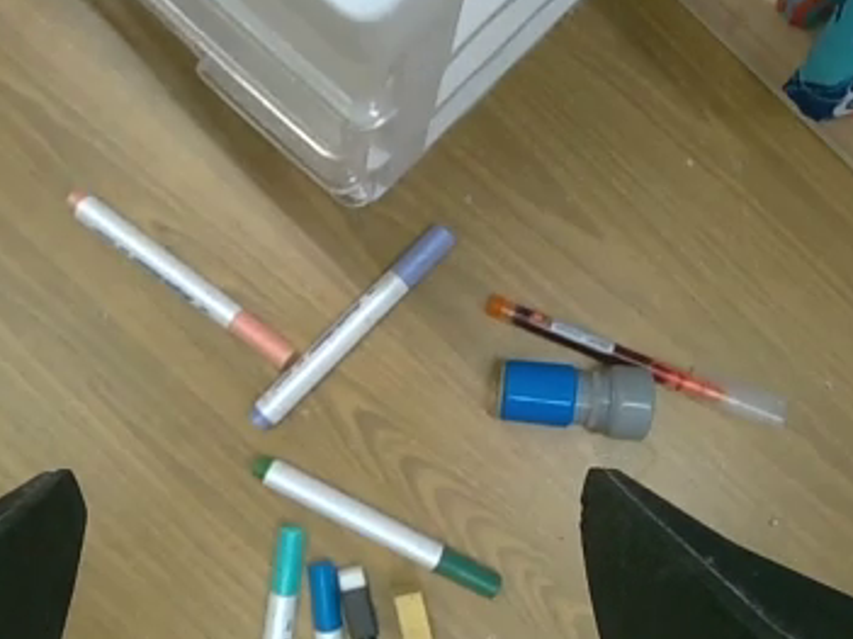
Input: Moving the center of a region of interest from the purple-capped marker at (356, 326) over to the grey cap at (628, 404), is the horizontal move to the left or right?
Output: right
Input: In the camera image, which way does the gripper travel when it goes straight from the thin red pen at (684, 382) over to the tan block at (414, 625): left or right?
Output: left
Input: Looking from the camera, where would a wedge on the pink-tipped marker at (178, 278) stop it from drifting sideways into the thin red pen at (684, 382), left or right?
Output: right
